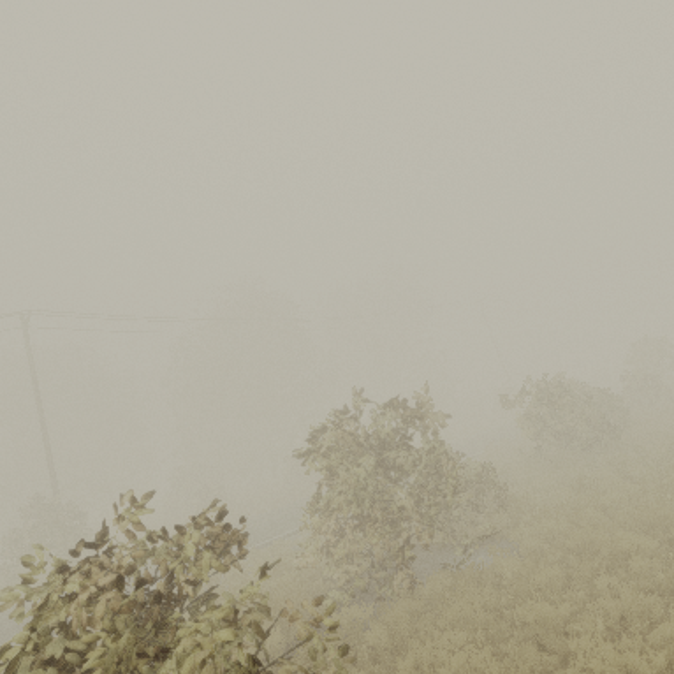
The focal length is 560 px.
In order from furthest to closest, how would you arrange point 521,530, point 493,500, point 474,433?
point 474,433, point 493,500, point 521,530

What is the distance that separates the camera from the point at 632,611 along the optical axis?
607 cm

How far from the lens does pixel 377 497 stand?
1019 centimetres

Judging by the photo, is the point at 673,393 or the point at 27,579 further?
the point at 673,393

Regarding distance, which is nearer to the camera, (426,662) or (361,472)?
(426,662)

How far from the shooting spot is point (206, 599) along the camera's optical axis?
19.7 feet

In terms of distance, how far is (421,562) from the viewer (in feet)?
40.4

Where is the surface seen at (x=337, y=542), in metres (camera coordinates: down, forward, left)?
(4.13, 11.29, -0.06)

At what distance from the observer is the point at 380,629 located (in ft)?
24.3

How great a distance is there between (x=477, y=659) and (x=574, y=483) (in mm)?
8644

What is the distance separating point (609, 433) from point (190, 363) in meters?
32.8

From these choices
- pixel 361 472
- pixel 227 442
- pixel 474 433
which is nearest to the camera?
pixel 361 472

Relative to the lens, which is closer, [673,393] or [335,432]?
[335,432]

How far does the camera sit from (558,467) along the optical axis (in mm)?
16322

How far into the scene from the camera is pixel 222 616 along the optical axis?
4.10 metres

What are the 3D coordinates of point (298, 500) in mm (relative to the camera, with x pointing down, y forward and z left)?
(7976, 27659, 1701)
